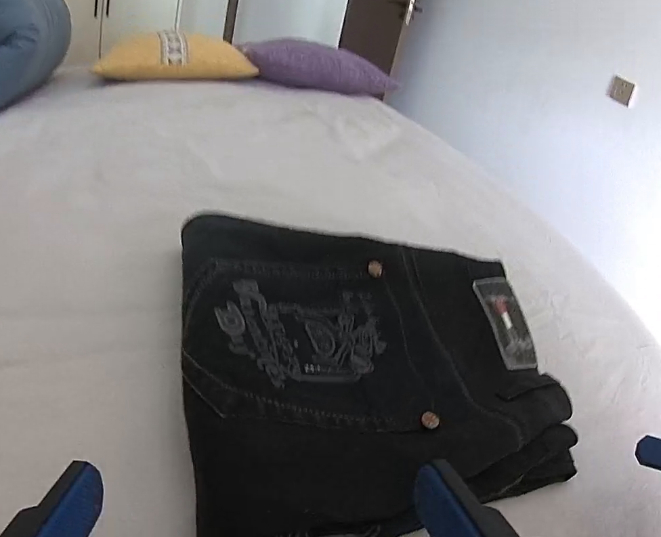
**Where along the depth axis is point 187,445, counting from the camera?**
Approximately 19.6 cm

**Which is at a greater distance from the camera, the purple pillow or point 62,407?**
The purple pillow

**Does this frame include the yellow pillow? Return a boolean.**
True

